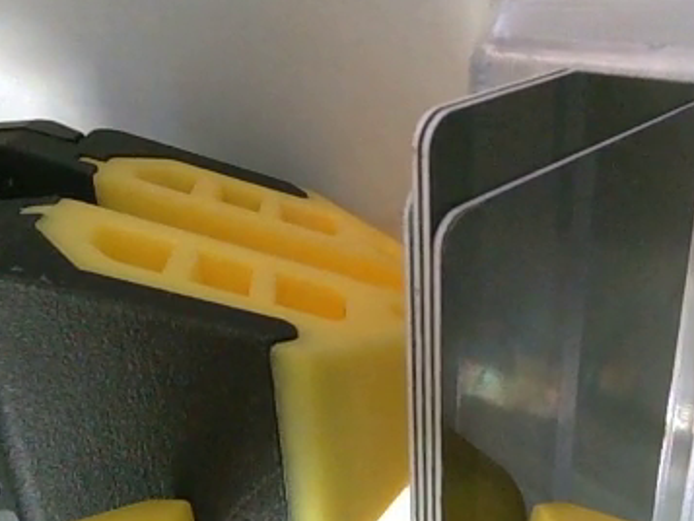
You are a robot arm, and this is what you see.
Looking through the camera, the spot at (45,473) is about 0.089 meters away.
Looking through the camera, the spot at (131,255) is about 0.099 meters away.
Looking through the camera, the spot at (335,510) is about 0.093 meters away.
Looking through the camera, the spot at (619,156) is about 0.091 meters away.
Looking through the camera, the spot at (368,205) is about 0.141 meters away.
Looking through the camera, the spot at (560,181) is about 0.084 meters away.
